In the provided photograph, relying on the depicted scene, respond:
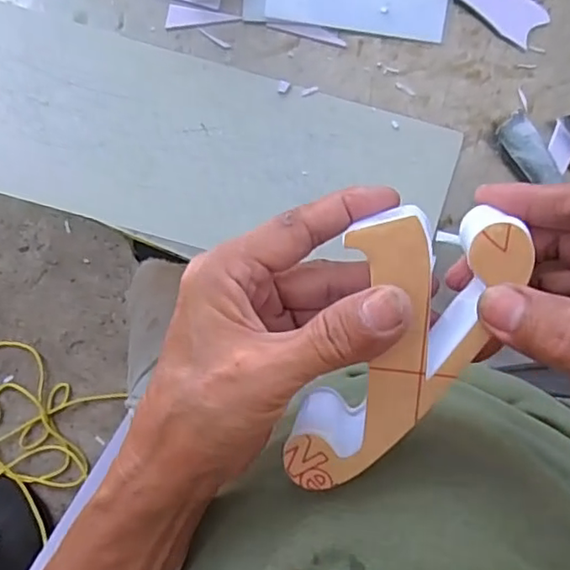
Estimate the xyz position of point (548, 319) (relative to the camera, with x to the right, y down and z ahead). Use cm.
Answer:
(9.1, 1.2, 20.6)

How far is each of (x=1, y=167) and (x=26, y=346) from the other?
2.898 ft

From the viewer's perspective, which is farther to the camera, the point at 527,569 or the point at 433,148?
the point at 433,148

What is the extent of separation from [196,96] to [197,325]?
26.7cm

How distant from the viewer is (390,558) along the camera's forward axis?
0.24m

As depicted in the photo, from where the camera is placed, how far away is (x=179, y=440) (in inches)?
9.08

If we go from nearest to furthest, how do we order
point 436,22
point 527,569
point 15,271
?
point 527,569 → point 436,22 → point 15,271

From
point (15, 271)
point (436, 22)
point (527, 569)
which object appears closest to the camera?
point (527, 569)

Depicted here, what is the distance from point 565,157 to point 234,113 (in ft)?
0.83

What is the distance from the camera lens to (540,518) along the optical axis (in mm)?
269

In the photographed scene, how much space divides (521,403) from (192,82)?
12.76 inches

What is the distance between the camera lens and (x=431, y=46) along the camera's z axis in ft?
1.47

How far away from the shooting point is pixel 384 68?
45.1 cm

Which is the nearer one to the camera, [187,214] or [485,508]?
[485,508]

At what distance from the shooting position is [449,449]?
0.928ft

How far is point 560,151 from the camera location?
0.45 m

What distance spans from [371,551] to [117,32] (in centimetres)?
39.8

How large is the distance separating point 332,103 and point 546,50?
165 millimetres

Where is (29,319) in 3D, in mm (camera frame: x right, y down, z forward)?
(-535, 71, 1255)

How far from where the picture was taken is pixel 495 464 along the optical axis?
0.28 meters

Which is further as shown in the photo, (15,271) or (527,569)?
(15,271)

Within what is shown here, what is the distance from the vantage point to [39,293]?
1.25 m

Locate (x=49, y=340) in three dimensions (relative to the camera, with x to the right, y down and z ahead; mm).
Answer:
(-495, 115, 1256)
